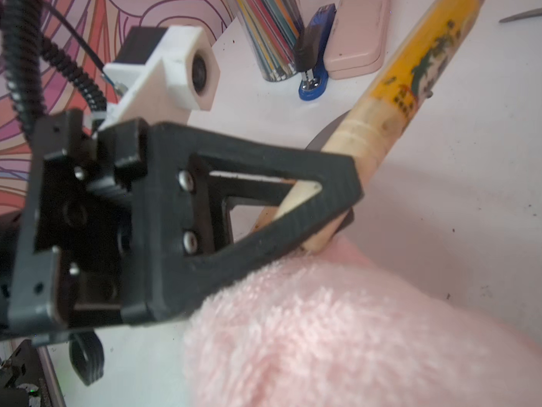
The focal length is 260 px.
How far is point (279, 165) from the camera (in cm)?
9.5
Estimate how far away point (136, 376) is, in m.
0.270
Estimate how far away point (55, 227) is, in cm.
7.4
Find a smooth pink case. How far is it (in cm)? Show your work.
Location: (356, 44)
Endpoints: (332, 28), (386, 35)
Span in pixels = √((386 - 332)² + (35 - 28)²) = 54 px
Real span ≈ 7.2 cm
Depth = focal length · real span / span in pixels = 260 · 7.2 / 54 = 34.7 cm
